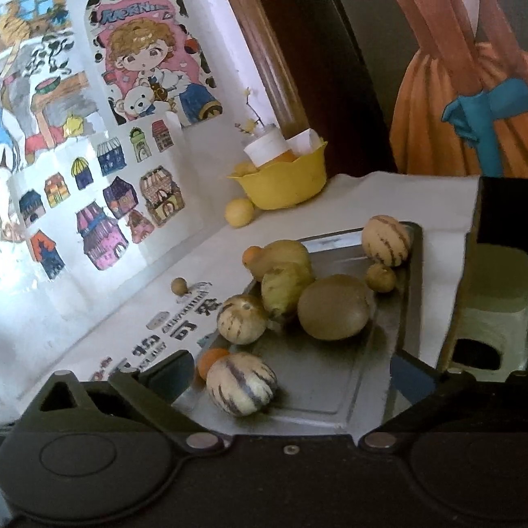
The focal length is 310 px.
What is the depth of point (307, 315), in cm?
25.2
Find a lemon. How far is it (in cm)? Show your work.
Pixel: (240, 211)
Opposite edges: (224, 212), (255, 212)
Apparent size = 255 - 224 = 31 px
True size ≈ 6.3 cm
Depth = focal length * true size / apparent size = 310 * 6.3 / 31 = 63.0 cm
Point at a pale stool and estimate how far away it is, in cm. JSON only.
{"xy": [492, 309], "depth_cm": 55.7}
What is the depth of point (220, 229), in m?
0.639
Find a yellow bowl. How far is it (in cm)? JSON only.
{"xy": [284, 179], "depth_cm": 54.2}
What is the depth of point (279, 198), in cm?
57.2
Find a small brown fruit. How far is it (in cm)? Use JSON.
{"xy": [179, 286], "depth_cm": 44.0}
